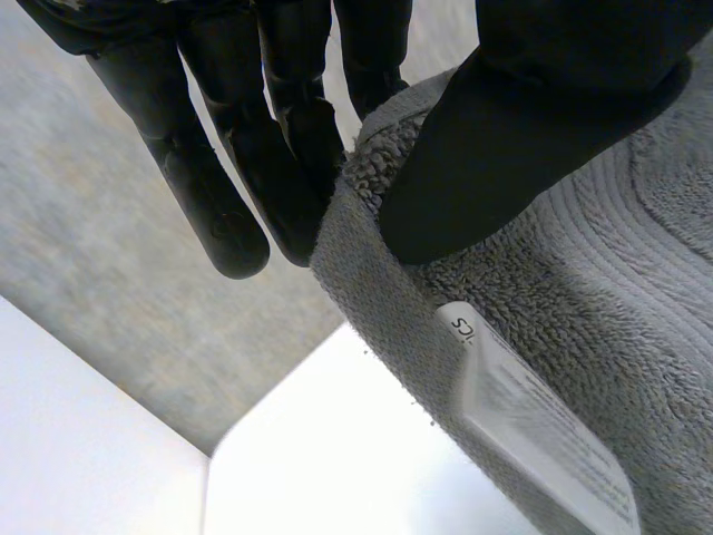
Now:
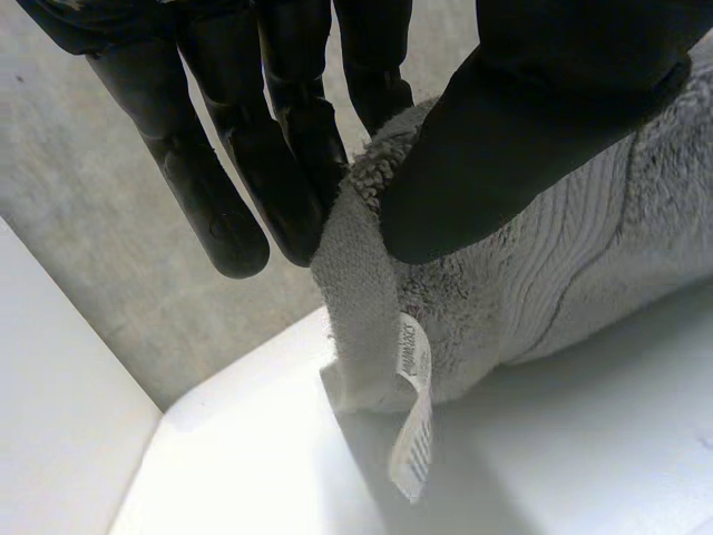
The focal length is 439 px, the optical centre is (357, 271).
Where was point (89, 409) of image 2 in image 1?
[145, 477]
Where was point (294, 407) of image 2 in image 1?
[346, 444]
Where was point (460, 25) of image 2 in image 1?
[429, 24]
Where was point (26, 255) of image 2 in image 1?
[45, 337]
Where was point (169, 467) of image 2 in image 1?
[236, 518]
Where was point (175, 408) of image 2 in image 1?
[220, 448]
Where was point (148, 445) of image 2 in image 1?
[205, 494]
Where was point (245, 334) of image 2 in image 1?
[272, 367]
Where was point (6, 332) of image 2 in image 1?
[51, 425]
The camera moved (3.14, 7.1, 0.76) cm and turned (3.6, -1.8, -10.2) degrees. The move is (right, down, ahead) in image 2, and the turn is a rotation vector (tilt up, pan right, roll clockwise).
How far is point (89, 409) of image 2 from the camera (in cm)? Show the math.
Match in image 1: (145, 477)
Lens distortion: small
Without the rotation = (145, 477) rotated by (-3.6, 1.8, 10.2) degrees = (120, 467)
Shift in y = 467 - 409 = 58 px
Pixels from centre = 467 - 271 = 196 px
Depth = (focal length * move down - pixels from centre * move ahead) / shift = (439 * 7.1 - 196 * 0.76) / 58 = (3116.9 - 148.96) / 58 = 2967.94 / 58 = 51.2 cm
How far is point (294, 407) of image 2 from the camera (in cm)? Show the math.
Match in image 1: (346, 444)
Lens distortion: small
Without the rotation = (346, 444) rotated by (-3.6, 1.8, 10.2) degrees = (326, 473)
Shift in y = 473 - 407 = 66 px
Pixels from centre = 473 - 271 = 202 px
Depth = (focal length * move down - pixels from centre * move ahead) / shift = (439 * 7.1 - 202 * 0.76) / 66 = (3116.9 - 153.52) / 66 = 2963.38 / 66 = 44.9 cm
